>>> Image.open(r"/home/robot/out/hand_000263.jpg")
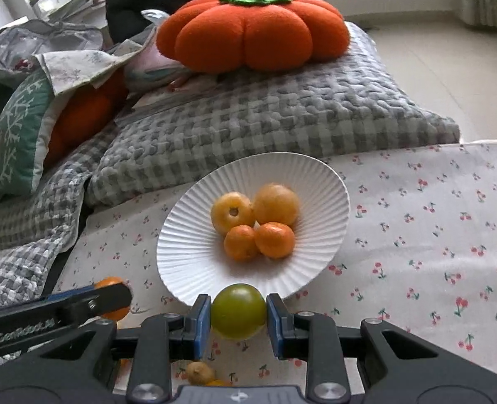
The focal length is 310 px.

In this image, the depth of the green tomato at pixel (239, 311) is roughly 12.6 centimeters.
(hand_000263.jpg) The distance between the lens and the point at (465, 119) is 93.8 centimeters.
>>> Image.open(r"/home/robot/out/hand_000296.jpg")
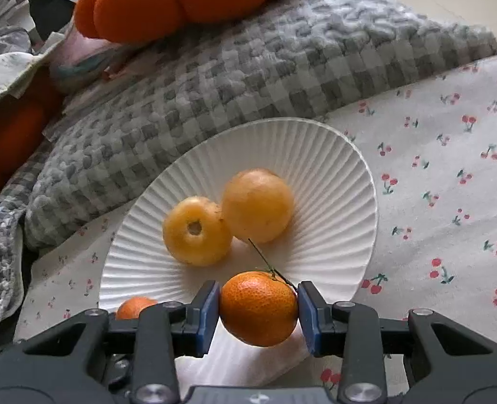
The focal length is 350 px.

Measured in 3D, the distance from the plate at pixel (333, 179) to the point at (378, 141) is 7.4 centimeters.
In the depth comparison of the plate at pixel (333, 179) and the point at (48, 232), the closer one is the plate at pixel (333, 179).
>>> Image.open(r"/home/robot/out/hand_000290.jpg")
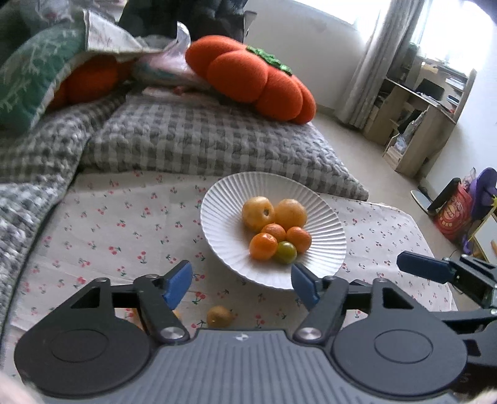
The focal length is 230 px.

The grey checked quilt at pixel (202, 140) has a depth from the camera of 39.8 centimeters.
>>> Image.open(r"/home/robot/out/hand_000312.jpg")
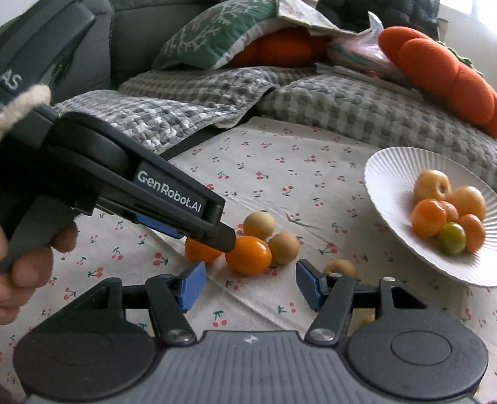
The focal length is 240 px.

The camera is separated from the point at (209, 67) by 45.1 centimeters.
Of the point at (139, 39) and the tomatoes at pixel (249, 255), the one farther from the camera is the point at (139, 39).
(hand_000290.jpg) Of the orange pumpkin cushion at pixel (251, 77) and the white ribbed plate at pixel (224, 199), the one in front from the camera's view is the white ribbed plate.
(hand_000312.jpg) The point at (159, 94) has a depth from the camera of 51.7 centimeters.
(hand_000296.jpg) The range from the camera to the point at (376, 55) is 28.6 centimeters.
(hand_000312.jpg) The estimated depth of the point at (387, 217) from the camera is 18.0 centimeters.
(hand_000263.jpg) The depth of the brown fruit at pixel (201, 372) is 23.9 centimeters.
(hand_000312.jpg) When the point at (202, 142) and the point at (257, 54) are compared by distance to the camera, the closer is the point at (202, 142).
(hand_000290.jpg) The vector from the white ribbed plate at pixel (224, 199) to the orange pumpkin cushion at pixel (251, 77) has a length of 27.5 centimeters.
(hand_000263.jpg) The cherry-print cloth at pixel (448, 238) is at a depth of 27.0 centimeters.
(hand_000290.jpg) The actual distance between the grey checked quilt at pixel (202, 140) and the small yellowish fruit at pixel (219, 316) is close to 29.9 centimeters.
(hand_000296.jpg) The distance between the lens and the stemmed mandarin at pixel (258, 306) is 12.5 centimeters.
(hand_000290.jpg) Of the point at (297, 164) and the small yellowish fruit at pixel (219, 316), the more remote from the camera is the point at (297, 164).
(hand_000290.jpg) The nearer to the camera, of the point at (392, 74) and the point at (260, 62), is the point at (260, 62).
